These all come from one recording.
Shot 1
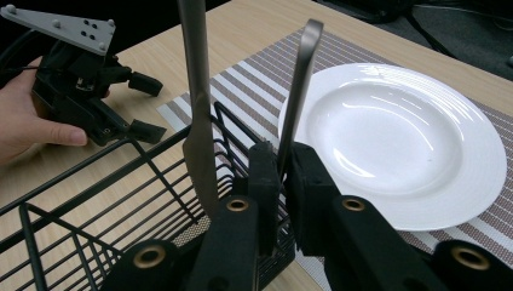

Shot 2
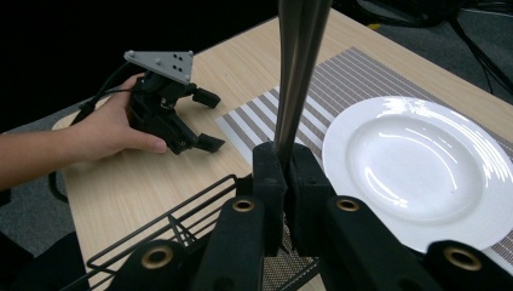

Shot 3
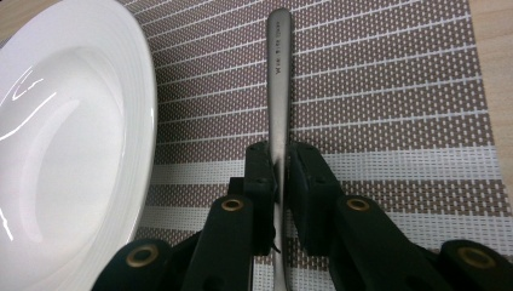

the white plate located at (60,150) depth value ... 17.9 cm.
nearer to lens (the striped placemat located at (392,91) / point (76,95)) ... The striped placemat located at (392,91).
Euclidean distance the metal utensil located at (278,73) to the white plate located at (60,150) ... 16.1 cm.
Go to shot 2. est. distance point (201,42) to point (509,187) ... 72.1 cm.
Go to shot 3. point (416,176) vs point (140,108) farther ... Point (140,108).
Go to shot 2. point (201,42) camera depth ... 75.2 cm.
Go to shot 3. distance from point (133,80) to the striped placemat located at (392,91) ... 11.4 cm.
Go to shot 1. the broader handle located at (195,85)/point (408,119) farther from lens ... Point (408,119).
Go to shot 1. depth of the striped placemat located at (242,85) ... 37.1 cm.
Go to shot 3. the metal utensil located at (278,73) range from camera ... 12.2 cm.
